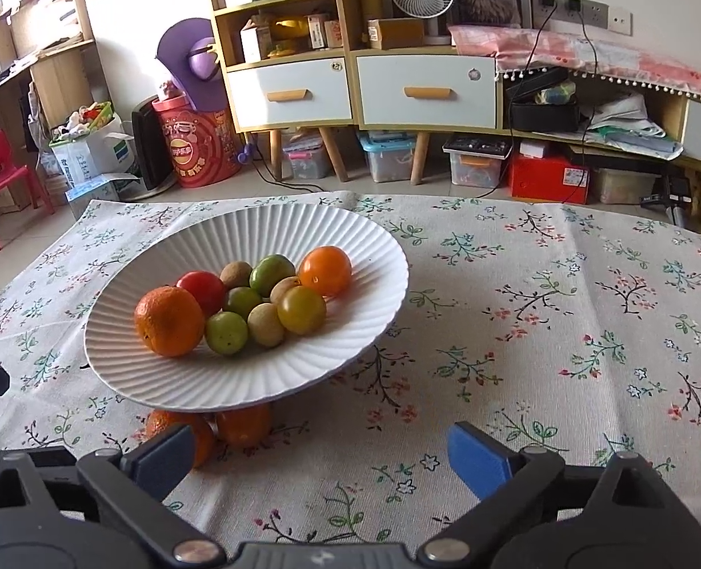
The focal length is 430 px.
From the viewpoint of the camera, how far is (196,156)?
1353mm

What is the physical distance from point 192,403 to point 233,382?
3.0 cm

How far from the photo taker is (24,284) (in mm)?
387

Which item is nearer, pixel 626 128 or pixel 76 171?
pixel 626 128

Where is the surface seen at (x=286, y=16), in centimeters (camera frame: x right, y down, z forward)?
(-17.9, -83.8, 112.0)

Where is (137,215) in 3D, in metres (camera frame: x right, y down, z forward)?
(-0.261, -0.091, 0.477)

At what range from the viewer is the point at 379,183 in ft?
4.155

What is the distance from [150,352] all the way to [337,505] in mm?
144

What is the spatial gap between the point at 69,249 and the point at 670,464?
0.596m

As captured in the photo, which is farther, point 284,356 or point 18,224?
point 18,224

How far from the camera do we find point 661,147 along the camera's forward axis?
2.798 ft

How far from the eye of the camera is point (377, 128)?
3.699ft

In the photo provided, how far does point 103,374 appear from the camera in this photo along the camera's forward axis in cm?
19.8

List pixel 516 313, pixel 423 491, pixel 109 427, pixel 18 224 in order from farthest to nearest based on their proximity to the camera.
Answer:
1. pixel 18 224
2. pixel 516 313
3. pixel 109 427
4. pixel 423 491

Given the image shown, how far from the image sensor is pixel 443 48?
0.949m

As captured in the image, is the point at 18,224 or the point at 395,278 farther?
the point at 18,224

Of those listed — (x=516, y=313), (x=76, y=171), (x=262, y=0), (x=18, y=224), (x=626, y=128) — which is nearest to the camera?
(x=516, y=313)

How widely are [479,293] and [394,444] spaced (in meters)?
0.133

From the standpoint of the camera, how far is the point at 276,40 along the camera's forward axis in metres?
1.137

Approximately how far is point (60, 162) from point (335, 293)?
1680 mm

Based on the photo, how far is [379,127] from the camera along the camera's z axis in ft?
3.698

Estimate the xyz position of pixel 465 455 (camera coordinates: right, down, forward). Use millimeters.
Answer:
(34, 48, 112)

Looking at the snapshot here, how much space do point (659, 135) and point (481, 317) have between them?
1.042 metres
